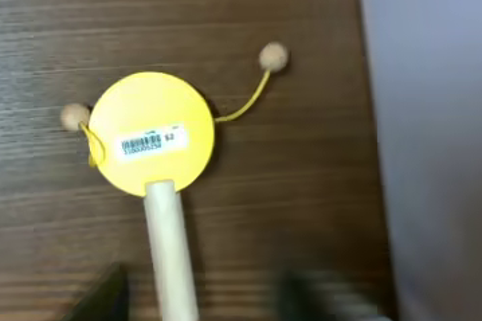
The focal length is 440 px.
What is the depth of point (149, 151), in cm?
17.3
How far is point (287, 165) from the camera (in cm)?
18.9
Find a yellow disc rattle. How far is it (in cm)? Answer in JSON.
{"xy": [147, 126], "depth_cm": 17.3}
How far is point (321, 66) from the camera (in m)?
0.189
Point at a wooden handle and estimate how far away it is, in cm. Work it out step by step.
Location: (165, 218)
Edge pixels: (152, 258), (189, 252)
Size in pixels = sqrt((189 - 152)**2 + (258 - 252)**2) = 37 px
Real size ~ 1.5 cm
Distance from the camera = focal length * real size / size in pixels = 440 * 1.5 / 37 = 17.8 cm
